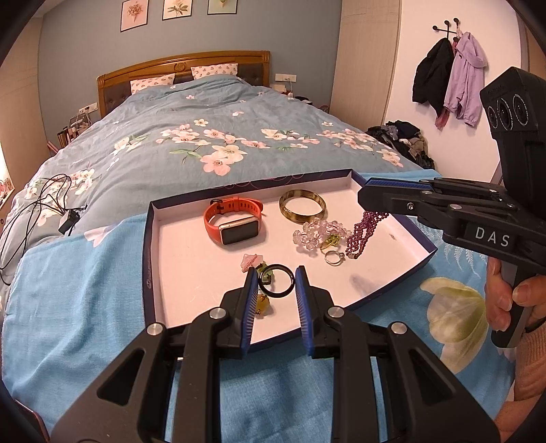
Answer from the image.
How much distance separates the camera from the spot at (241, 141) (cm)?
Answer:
61 cm
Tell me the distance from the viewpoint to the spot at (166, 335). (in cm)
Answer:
6 cm
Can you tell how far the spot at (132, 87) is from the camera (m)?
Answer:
1.29 m
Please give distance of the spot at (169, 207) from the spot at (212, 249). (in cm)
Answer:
8 cm
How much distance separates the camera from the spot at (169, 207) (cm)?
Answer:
23 cm
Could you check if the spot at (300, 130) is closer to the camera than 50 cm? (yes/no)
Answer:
no
